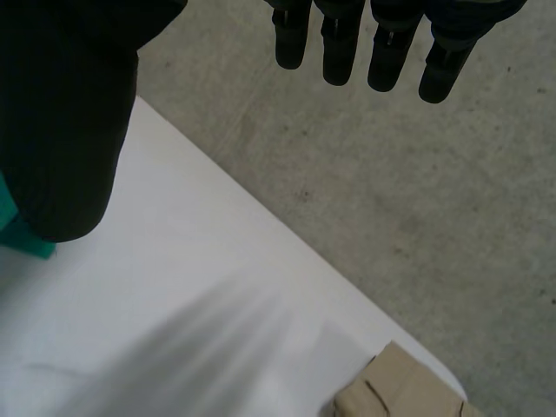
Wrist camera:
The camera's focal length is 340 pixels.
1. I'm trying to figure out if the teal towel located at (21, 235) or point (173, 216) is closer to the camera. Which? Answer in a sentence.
Of the two, the teal towel located at (21, 235) and point (173, 216), the one nearest the camera is the teal towel located at (21, 235).
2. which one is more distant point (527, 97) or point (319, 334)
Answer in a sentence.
Comparing point (319, 334) and point (527, 97), the more distant object is point (527, 97).
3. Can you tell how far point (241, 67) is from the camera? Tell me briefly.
Measured from the camera, point (241, 67) is 69.2 centimetres away.
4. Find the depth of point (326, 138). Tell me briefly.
The camera sees point (326, 138) at a depth of 65.1 centimetres.
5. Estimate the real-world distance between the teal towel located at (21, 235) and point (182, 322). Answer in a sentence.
The actual distance between the teal towel located at (21, 235) and point (182, 322) is close to 15.4 centimetres.
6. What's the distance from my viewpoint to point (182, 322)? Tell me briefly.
Point (182, 322) lies at roughly 31.8 centimetres from the camera.
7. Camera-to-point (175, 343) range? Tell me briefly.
Point (175, 343) is at a depth of 29.6 centimetres.
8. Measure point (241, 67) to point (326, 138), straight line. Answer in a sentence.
A string stretched from point (241, 67) to point (326, 138) would measure 22.8 centimetres.
